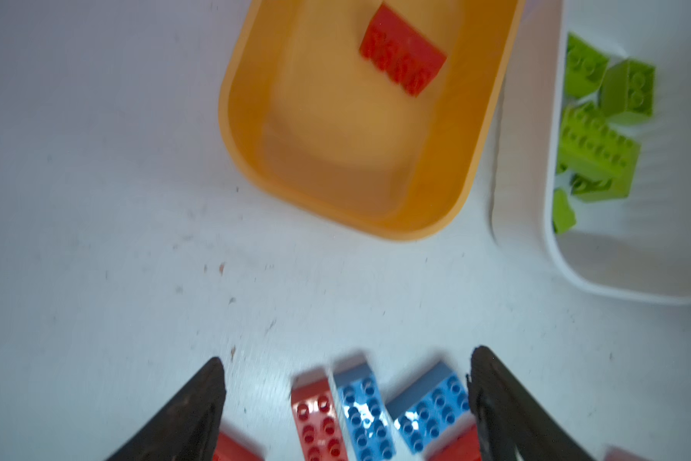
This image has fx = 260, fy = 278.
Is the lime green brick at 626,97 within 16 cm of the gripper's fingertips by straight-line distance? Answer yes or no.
no
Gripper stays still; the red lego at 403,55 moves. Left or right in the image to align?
left
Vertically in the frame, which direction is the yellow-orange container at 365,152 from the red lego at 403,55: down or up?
down
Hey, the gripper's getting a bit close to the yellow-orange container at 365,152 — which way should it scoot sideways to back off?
left
